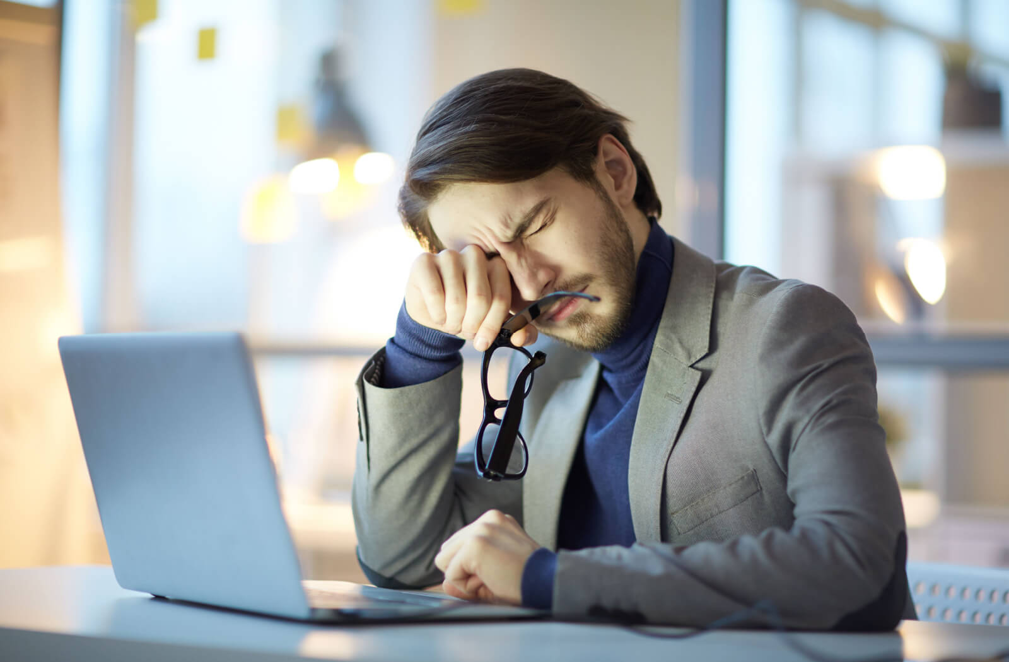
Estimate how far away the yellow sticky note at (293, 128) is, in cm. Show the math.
Opposite edges: (293, 103), (293, 148)
Actual size ≈ 10.0 cm
Size in the image = 148 - 103 = 45 px
Focal length ≈ 2110 px
Distance = focal length · actual size / size in the image = 2110 · 10.0 / 45 = 468.9 cm
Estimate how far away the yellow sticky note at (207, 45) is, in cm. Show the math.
Opposite edges: (207, 27), (206, 60)
Actual size ≈ 6.5 cm
Size in the image = √((207 - 206)² + (60 - 27)²) = 33 px
Distance = focal length · actual size / size in the image = 2110 · 6.5 / 33 = 415.6 cm
